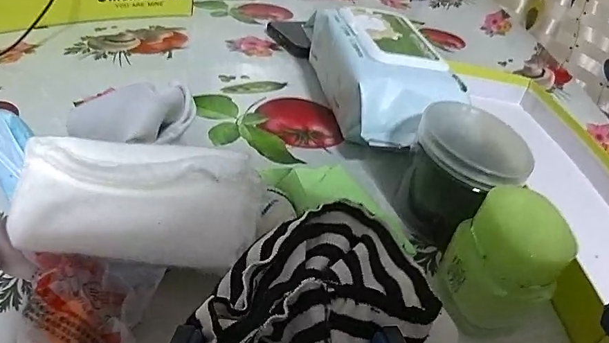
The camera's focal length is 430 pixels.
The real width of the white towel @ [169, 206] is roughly 4 cm.
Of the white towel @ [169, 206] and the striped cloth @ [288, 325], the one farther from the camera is the white towel.
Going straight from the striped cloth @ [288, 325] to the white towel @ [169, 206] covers 6 cm.
